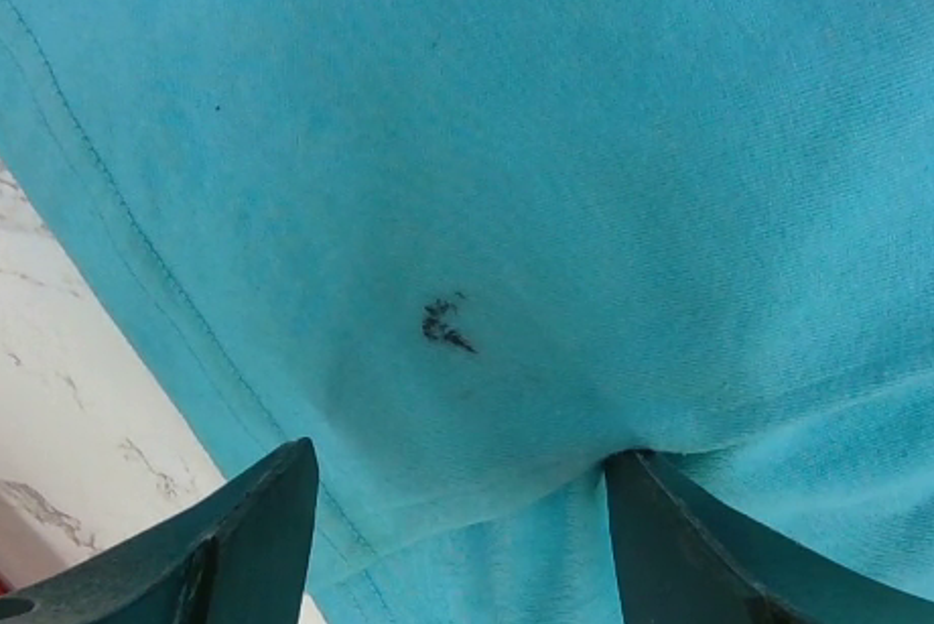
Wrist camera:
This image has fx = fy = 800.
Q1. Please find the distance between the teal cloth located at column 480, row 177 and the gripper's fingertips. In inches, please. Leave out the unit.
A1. 2.0

